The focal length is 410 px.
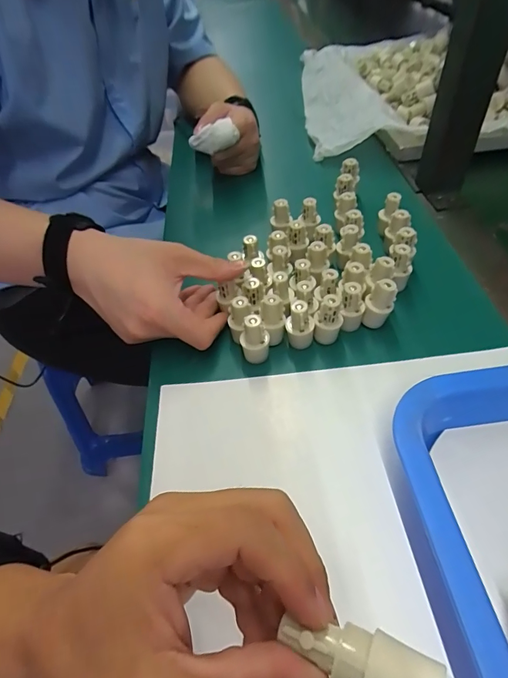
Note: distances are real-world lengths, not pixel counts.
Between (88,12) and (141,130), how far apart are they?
164mm

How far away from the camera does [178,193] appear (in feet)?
1.890

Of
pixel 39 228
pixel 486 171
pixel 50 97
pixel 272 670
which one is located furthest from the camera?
pixel 486 171

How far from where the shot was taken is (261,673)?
0.445 feet

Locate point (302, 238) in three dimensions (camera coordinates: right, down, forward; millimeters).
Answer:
(49, -100, 408)

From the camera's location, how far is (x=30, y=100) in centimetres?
48.7

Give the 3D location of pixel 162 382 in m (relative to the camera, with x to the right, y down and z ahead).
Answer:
(-0.074, 0.036, 0.333)

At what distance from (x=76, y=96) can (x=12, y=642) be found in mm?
560

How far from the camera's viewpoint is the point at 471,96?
1.333 ft

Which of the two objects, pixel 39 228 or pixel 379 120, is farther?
pixel 379 120

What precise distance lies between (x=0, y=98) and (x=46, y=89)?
0.055 metres

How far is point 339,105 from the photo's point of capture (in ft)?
2.059

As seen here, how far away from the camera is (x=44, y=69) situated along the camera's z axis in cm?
48.1

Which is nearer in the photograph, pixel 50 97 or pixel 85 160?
pixel 50 97

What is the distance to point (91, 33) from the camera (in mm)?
518

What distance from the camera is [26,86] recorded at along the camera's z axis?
485mm

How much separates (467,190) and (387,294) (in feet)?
1.143

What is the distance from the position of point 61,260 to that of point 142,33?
42.2 cm

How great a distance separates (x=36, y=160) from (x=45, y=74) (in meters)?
0.099

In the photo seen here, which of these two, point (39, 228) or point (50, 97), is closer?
point (39, 228)

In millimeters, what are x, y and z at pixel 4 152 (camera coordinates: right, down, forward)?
(-314, -235, 517)

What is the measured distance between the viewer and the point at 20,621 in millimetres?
166

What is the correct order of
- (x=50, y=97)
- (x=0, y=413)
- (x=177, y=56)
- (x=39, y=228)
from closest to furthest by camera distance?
(x=39, y=228) → (x=50, y=97) → (x=177, y=56) → (x=0, y=413)
